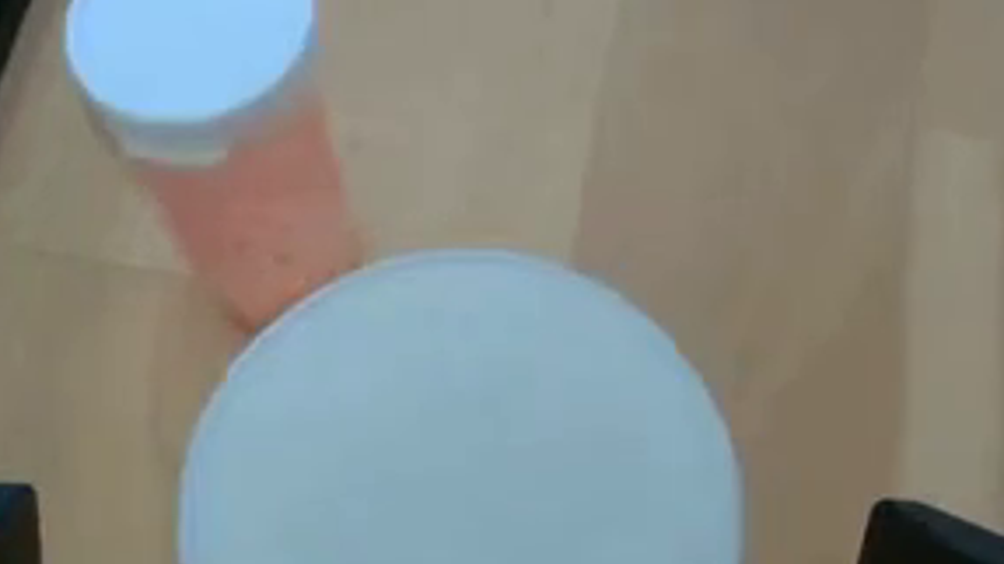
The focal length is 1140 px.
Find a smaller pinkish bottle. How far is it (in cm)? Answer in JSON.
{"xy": [194, 1], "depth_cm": 11.6}
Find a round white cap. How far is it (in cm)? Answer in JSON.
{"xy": [460, 527], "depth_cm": 8.8}
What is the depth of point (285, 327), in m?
0.10
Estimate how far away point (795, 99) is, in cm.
17.2
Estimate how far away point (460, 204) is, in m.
0.17
